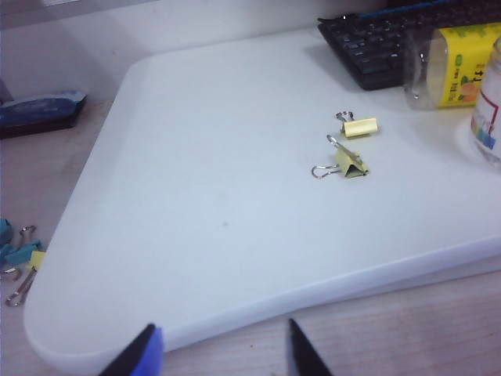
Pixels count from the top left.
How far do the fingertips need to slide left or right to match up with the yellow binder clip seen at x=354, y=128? 8.4 cm to the right
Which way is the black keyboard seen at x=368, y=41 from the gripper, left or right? right
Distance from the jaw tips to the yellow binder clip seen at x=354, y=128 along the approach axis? 20.7 cm
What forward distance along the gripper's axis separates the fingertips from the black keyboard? 34.0 cm
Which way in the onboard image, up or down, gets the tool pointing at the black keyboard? up
